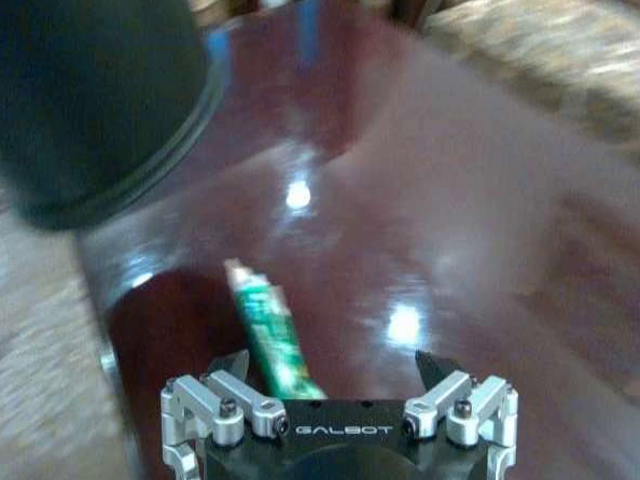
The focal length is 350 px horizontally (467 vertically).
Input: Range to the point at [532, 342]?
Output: I'd say 32.8 cm.
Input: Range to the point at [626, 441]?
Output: I'd say 27.8 cm.
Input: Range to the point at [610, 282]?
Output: I'd say 36.9 cm.
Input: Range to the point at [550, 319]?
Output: I'd say 34.3 cm.
